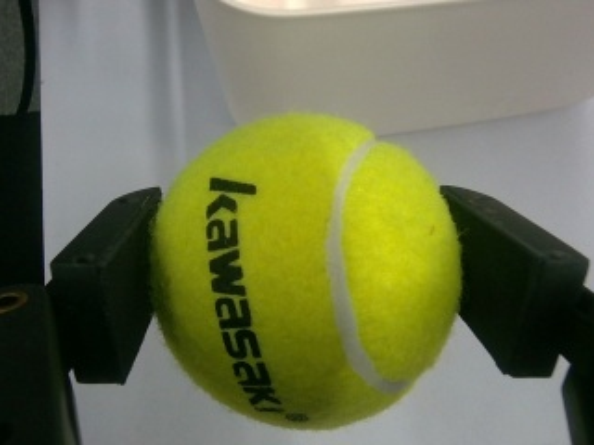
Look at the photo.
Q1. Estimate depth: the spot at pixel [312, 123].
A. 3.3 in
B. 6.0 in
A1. A

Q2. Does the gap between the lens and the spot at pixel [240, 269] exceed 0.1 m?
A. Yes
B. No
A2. B

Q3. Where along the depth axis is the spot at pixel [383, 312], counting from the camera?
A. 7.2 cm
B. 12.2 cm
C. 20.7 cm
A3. A

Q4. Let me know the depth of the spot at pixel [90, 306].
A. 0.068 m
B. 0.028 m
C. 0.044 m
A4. A

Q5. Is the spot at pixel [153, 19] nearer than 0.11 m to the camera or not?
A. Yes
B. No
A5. B

